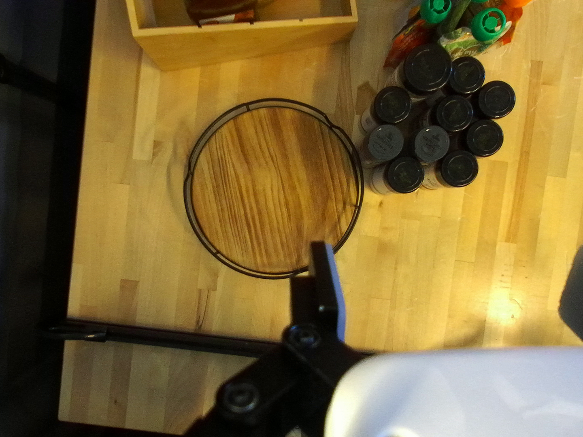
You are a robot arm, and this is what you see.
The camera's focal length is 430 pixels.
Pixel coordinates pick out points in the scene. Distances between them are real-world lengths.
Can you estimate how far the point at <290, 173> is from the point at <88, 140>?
Roughly 295 mm.

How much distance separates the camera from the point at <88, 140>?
Roughly 603 mm.

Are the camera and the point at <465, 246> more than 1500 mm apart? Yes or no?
No.

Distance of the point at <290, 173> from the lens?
Roughly 587 mm.

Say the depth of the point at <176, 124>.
Roughly 606 mm.

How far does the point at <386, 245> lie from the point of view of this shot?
Roughly 618 mm.

